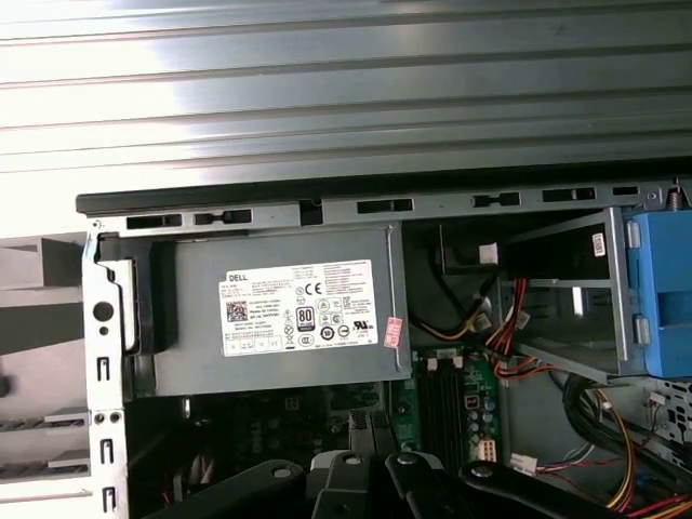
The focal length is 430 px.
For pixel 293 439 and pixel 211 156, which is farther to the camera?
pixel 211 156

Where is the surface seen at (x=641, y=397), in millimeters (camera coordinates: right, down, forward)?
(263, 117, 376)

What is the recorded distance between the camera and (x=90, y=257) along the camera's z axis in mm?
200

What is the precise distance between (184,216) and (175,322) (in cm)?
5.3

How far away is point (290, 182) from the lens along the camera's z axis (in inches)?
8.09

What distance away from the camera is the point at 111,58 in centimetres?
37.9

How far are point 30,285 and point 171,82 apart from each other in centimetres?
20.6

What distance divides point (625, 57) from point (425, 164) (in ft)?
0.69

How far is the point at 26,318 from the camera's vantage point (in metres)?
0.28

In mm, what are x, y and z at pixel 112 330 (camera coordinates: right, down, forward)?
(-109, 30, 199)

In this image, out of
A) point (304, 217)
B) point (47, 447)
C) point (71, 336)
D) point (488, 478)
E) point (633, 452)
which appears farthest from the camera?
point (47, 447)

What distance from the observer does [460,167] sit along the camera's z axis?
38.1 centimetres

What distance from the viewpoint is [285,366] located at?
0.21 meters

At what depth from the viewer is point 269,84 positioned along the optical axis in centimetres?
38.1

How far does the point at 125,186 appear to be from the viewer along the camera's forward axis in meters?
0.38

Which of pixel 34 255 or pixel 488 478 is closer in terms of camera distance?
pixel 488 478

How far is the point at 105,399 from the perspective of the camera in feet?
0.65

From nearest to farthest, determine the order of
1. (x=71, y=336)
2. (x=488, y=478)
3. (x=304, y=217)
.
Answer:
(x=488, y=478) < (x=304, y=217) < (x=71, y=336)

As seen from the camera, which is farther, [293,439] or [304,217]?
[293,439]

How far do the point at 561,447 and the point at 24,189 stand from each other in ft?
1.72

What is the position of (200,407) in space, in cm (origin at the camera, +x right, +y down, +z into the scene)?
(-11.7, 11.4, 34.3)

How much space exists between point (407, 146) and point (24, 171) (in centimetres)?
34.0

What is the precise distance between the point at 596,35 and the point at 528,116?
10.0 centimetres
